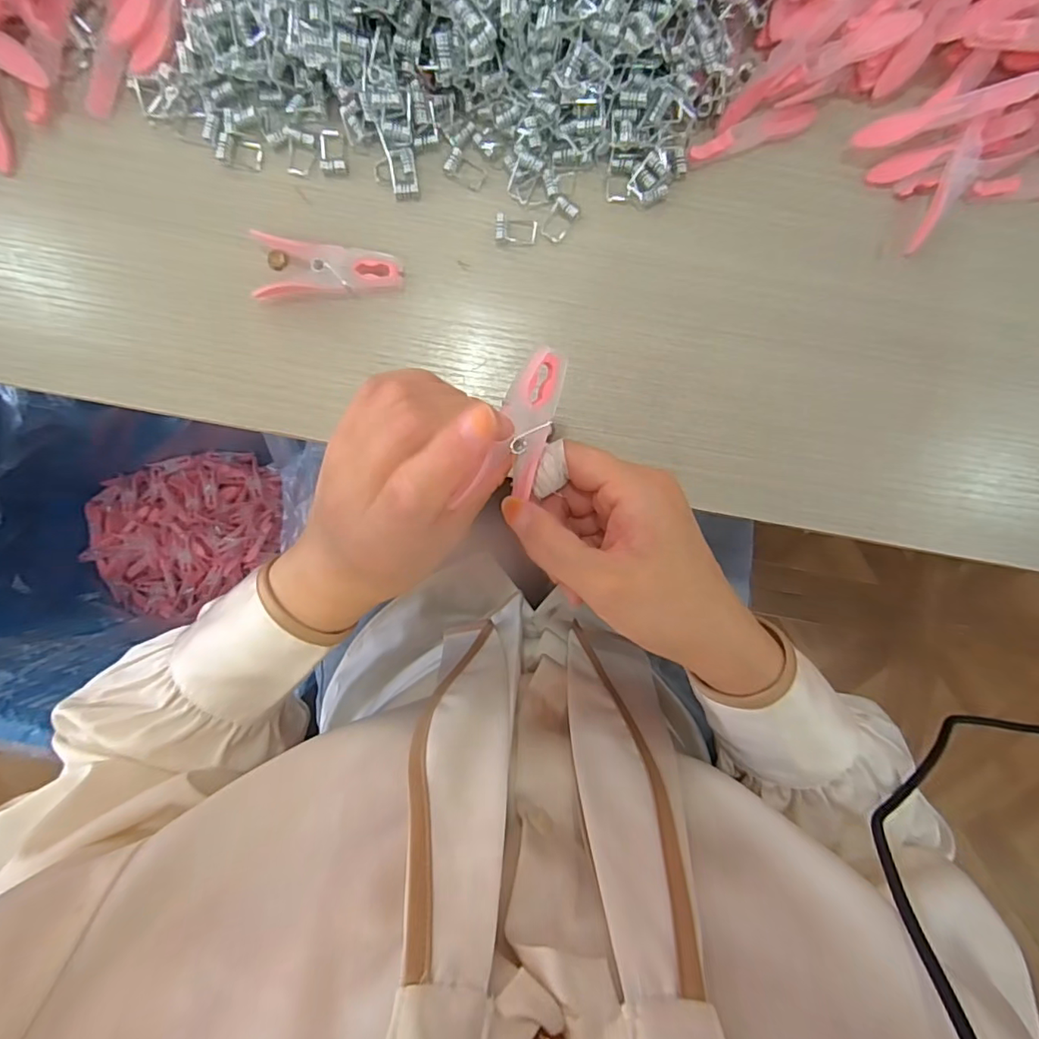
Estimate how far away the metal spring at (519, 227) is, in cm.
30.2
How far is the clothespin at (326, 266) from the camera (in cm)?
29.6
